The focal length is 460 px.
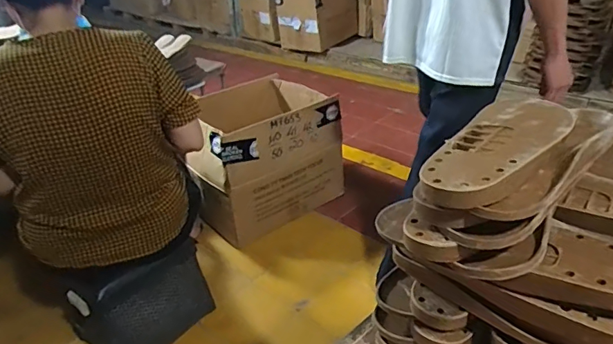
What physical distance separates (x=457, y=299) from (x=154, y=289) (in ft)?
2.989

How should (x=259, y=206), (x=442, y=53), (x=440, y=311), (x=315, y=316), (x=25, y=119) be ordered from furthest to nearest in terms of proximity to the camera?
(x=259, y=206)
(x=315, y=316)
(x=442, y=53)
(x=25, y=119)
(x=440, y=311)

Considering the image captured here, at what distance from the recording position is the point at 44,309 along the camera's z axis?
4.570ft

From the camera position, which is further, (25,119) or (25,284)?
(25,284)

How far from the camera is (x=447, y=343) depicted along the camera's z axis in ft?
1.536

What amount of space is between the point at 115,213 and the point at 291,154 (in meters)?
0.713

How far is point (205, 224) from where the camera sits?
1659 mm

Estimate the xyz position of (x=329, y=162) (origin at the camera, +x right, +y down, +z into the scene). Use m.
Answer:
(0.087, -0.035, 1.737)

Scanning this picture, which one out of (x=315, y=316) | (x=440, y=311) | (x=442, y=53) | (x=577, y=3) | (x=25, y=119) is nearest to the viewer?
(x=440, y=311)

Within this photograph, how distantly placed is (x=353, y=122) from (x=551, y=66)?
1496 millimetres

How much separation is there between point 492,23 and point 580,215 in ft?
2.074

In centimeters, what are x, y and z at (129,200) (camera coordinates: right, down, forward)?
(-39.7, 6.4, 103.7)

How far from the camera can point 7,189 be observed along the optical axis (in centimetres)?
111.3

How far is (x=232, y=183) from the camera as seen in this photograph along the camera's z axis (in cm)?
149.0

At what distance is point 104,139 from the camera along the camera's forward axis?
101.7 cm

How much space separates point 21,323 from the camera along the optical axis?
133.9 centimetres

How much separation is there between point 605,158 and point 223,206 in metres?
1.081

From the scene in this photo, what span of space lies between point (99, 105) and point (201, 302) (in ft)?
1.948

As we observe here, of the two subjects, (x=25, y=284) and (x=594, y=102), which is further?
(x=594, y=102)

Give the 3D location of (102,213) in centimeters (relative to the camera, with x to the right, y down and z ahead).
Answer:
(-44.7, 9.2, 101.8)

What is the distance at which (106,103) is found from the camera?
3.367ft

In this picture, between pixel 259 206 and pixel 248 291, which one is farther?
pixel 259 206

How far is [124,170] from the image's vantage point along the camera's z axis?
3.421 feet
